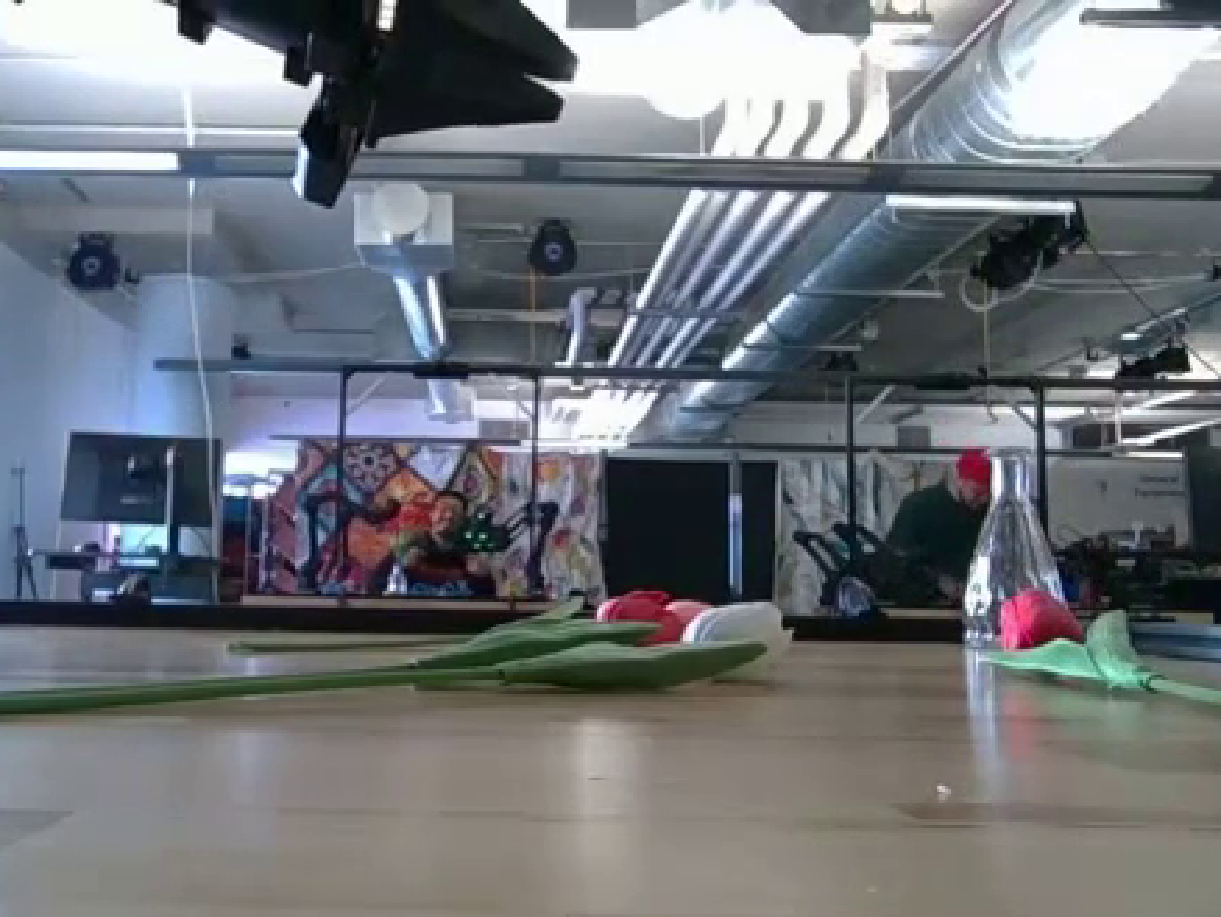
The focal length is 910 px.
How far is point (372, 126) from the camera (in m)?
0.363
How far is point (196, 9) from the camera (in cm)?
33.4
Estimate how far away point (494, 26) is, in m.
0.330
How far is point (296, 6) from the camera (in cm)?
32.3
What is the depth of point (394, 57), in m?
0.361
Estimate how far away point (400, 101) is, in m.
0.352
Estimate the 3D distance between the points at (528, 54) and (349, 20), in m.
0.067
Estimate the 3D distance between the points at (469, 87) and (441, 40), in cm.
3.5
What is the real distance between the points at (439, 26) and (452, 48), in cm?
1.1
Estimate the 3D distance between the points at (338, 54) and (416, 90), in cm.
3.8
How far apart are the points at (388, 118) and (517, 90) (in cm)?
5.3
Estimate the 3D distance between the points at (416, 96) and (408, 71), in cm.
1.3
